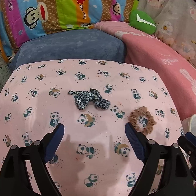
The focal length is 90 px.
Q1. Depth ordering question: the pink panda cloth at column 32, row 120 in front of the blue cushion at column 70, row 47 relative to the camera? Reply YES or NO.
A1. YES

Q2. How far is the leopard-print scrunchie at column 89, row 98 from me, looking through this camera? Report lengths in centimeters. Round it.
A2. roughly 20cm

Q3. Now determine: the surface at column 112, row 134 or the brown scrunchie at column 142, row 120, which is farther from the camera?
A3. the brown scrunchie at column 142, row 120

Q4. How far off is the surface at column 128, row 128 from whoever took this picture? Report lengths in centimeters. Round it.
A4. roughly 11cm

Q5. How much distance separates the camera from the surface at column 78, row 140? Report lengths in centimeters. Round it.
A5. roughly 17cm

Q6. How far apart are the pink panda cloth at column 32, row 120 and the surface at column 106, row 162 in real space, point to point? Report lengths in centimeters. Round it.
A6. roughly 19cm

